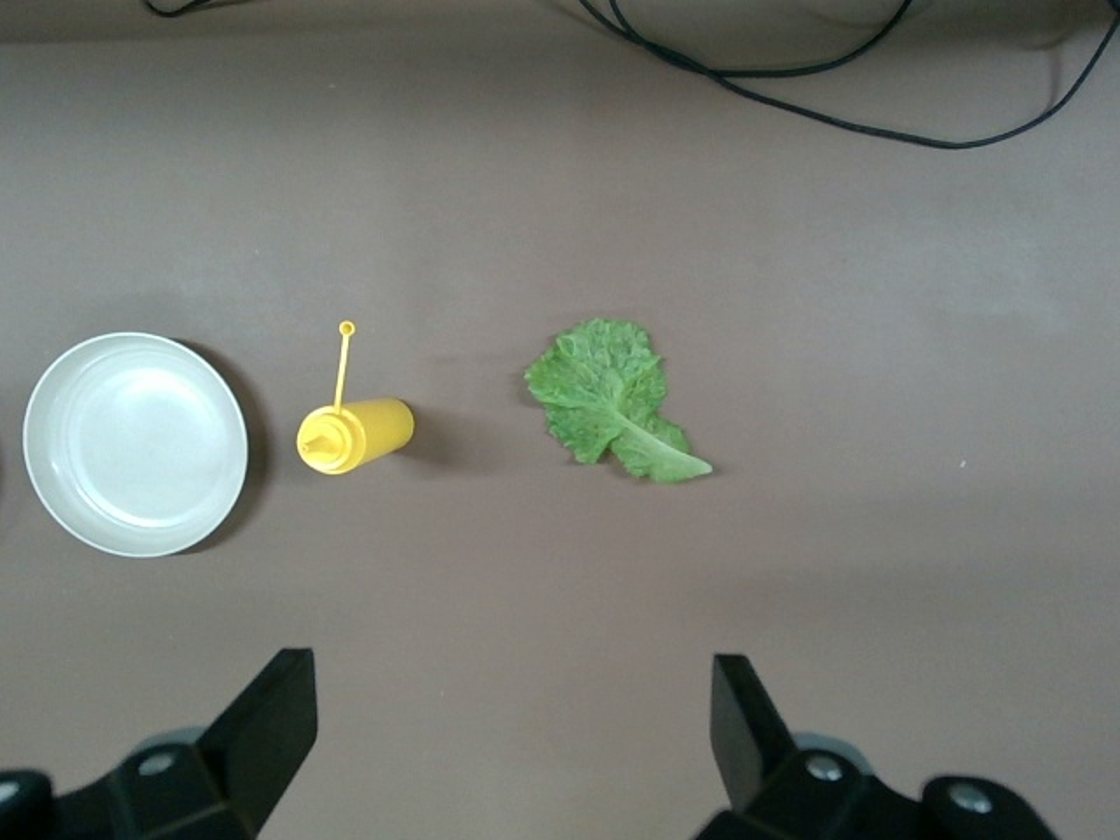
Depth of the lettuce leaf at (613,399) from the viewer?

22.7 inches.

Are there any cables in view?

Yes, there are dark cables near the top of the photo.

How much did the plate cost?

I can't tell the plate's price from the photo.

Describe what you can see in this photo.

A white round plate, a yellow squeeze bottle and a green leaf lie in a row on a plain greyish-brown surface. Dark cables run along the top, and the two black jaws of a gripper reach in from the bottom corners.

